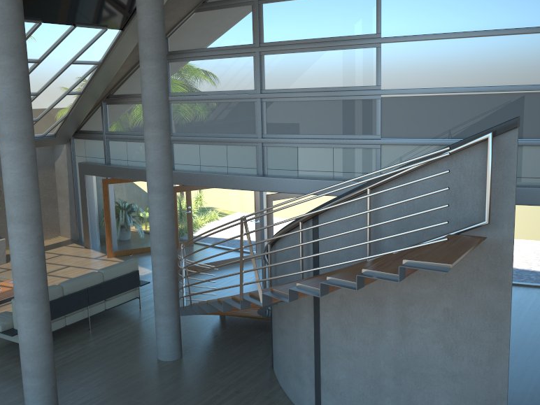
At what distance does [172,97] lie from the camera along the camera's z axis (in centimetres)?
1357

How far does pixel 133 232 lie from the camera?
15.5 metres

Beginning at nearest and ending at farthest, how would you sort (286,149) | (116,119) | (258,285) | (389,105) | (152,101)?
(258,285), (152,101), (389,105), (286,149), (116,119)

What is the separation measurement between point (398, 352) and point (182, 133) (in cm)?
864

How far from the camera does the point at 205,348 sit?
9.67 m

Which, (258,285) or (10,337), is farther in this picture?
(10,337)

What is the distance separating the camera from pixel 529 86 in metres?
10.1

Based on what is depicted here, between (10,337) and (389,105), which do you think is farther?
(389,105)

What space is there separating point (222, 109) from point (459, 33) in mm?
4914

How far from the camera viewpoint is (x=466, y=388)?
579 cm

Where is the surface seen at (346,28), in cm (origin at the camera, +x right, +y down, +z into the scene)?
(138, -313, 1119)

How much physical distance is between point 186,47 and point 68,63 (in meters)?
2.47

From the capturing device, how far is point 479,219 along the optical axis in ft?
18.0

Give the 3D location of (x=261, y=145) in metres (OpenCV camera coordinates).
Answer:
(-0.18, -1.15, 12.42)

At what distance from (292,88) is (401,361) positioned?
6.91 meters

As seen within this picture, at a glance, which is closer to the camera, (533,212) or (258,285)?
(258,285)

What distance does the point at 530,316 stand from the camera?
10.8m

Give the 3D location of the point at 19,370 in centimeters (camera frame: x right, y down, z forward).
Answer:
(-368, 247, 902)

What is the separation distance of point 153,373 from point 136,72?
7.85 metres

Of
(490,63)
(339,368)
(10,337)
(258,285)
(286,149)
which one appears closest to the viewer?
(258,285)

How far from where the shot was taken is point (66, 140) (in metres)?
16.5

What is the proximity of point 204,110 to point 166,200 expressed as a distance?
186 inches

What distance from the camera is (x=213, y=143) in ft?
43.1
